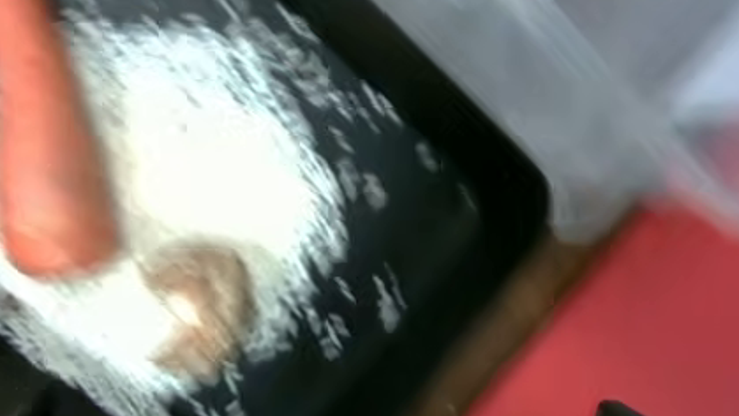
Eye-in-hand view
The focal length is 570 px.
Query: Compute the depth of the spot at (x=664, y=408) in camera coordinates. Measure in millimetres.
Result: Its depth is about 276 millimetres.
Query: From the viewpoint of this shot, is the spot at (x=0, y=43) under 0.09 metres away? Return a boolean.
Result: false
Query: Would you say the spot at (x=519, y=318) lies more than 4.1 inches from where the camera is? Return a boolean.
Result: true
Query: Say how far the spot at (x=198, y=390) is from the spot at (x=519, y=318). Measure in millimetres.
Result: 141 millimetres or so.
